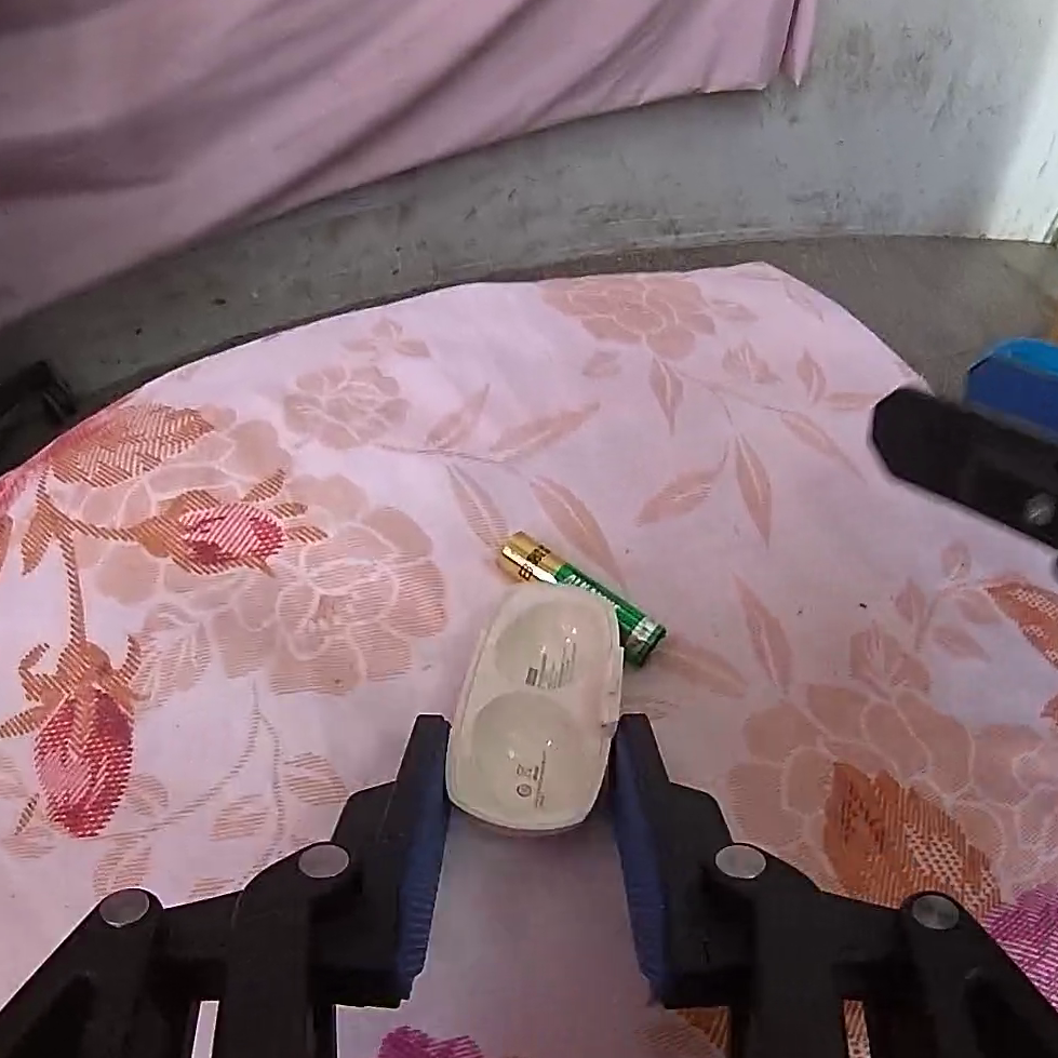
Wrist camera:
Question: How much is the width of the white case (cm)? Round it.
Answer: 3 cm.

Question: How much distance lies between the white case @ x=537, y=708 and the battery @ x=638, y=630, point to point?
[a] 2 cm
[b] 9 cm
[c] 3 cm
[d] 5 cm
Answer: c

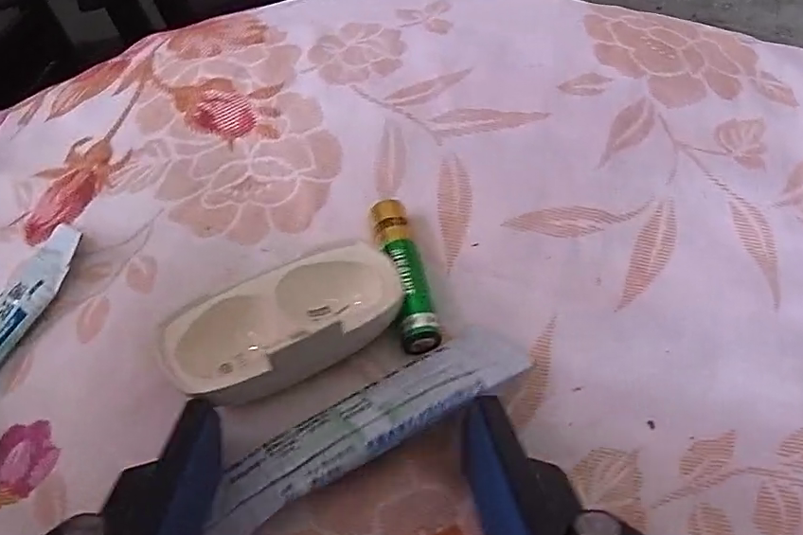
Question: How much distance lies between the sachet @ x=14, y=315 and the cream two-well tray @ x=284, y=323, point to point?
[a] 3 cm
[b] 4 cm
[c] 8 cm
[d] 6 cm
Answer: c

